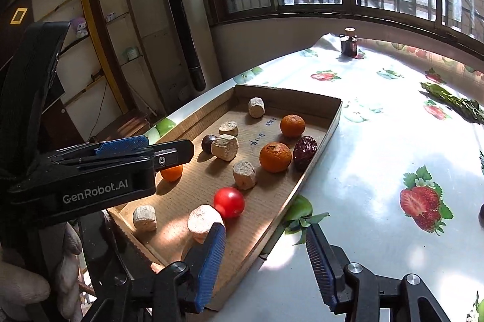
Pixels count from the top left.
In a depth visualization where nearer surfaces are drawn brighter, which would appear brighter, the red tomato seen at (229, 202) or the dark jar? The red tomato
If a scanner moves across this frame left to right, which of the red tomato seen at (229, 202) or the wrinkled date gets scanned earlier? The red tomato
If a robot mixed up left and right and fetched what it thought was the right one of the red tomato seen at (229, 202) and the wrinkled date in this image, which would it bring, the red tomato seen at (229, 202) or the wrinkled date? The red tomato
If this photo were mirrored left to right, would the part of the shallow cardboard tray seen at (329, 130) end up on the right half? No
